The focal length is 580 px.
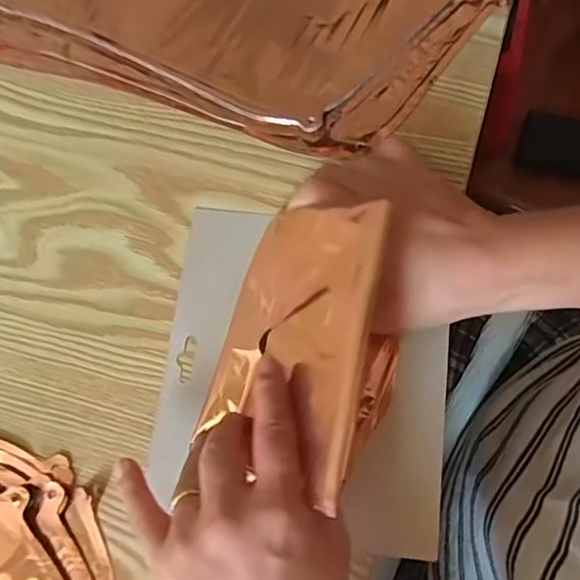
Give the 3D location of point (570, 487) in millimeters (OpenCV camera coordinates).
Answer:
(163, 115, 315)

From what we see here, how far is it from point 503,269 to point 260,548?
0.590ft

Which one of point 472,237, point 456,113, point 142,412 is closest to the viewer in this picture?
point 472,237

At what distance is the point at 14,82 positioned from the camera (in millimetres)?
435

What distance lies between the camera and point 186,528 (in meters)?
0.255

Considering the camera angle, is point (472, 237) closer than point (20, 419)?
Yes

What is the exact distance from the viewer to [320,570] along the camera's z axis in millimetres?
241

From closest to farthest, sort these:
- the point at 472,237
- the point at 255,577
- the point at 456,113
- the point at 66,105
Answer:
the point at 255,577
the point at 472,237
the point at 456,113
the point at 66,105

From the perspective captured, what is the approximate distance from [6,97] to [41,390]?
210 mm

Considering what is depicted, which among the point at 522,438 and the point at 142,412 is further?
the point at 522,438

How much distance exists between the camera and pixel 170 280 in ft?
1.218

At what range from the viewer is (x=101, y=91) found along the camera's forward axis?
1.386ft

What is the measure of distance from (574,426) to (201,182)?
28.9 cm

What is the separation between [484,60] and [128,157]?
24.9 centimetres

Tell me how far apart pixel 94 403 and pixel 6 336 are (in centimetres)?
7.1

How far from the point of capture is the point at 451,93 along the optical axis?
388 mm

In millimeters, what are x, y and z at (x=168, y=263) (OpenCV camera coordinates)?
(-73, -16, 374)

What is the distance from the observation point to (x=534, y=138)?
71.4 centimetres

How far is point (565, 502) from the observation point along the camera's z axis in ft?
1.017

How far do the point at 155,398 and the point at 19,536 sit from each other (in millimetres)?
98

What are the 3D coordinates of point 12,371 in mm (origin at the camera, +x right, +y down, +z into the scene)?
(-163, 50, 366)

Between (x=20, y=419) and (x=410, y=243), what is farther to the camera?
(x=20, y=419)

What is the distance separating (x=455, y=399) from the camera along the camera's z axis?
0.528 m
